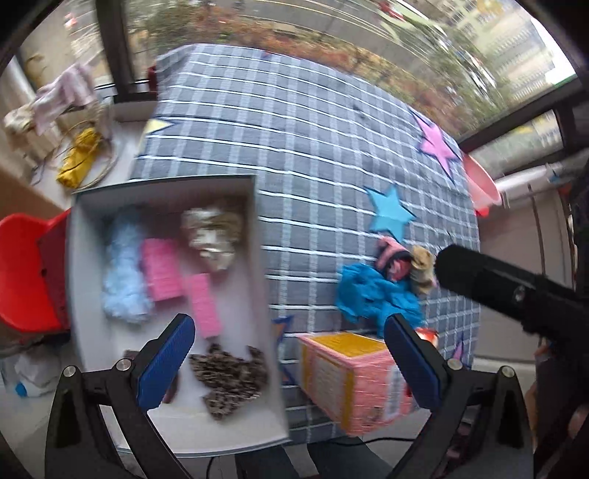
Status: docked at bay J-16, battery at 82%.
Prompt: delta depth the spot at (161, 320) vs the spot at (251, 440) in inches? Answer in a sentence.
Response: Compared with the spot at (251, 440), the spot at (161, 320) is farther from the lens by 2.5 inches.

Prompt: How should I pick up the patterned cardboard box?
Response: Grip it gently by opposite sides so the cardboard doesn't get crushed.

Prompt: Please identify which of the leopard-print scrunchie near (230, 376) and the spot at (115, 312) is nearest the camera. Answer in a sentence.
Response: Of the leopard-print scrunchie near (230, 376) and the spot at (115, 312), the shallower in depth is the spot at (115, 312).

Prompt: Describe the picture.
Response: A gripper's dark jaws reach over a table with a checked cloth, star shapes, a pink box and a pale tray of soft and pink items, beside a window.

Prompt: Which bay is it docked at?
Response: It is docked at bay J-16.

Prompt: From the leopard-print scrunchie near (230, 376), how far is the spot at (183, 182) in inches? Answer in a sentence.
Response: The leopard-print scrunchie near (230, 376) and the spot at (183, 182) sit about 8.8 inches from each other.

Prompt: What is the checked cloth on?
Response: The table

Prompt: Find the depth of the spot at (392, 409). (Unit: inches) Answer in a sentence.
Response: Along the camera's viewing axis, the spot at (392, 409) is 6.6 inches out.

